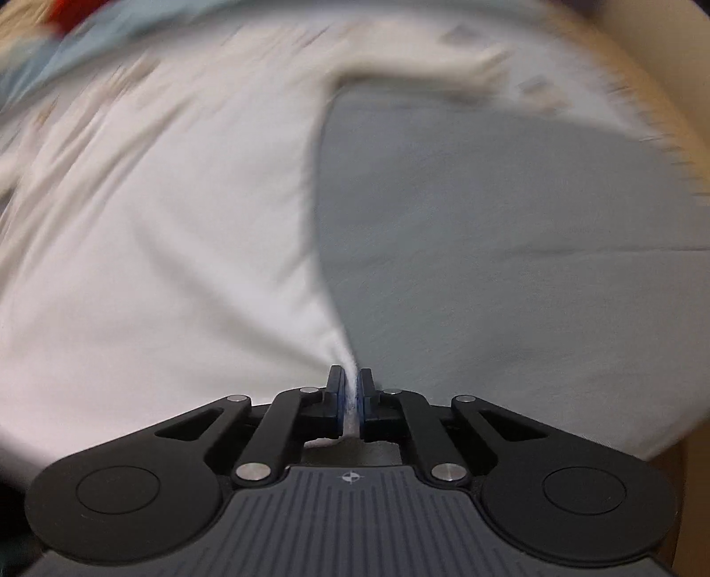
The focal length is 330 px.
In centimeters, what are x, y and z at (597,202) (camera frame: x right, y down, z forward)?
(25.0, -9.8, 26.3)

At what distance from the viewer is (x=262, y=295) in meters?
0.210

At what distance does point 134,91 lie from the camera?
0.333 metres

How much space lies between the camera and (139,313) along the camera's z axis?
0.657ft

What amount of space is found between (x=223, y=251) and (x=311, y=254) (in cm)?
6.4

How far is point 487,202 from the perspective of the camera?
25.1 cm

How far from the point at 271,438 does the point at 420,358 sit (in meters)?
0.144

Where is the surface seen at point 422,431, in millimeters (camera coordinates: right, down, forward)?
(17, 32, 75)

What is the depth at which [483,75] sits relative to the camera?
0.312 meters

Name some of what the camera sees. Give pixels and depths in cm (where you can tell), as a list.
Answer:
- pale blue cloth (89, 40)
- shirt (155, 213): 23.3 cm

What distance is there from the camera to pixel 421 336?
0.675ft

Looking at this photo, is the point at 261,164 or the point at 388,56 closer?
the point at 261,164

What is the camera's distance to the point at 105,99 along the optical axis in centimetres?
33.4

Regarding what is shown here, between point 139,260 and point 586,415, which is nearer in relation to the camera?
point 586,415

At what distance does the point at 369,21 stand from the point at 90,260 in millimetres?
525

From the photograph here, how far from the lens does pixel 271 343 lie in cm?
19.7

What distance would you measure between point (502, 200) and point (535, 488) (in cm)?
25.4

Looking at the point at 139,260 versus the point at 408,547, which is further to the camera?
the point at 139,260
